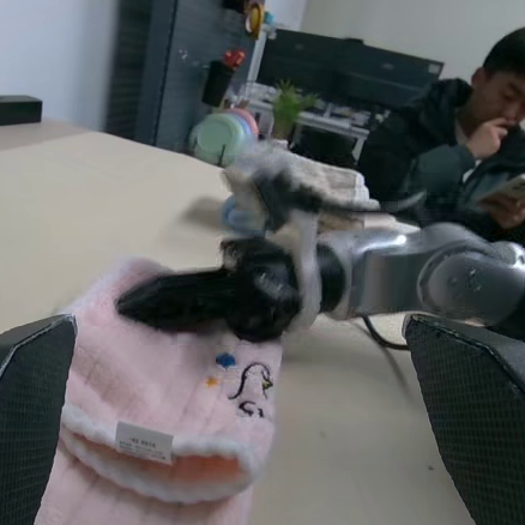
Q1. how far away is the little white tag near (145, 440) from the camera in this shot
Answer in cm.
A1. 19.6cm.

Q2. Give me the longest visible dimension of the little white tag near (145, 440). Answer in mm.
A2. 24mm.

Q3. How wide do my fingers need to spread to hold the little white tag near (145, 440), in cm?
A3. 1.2cm.

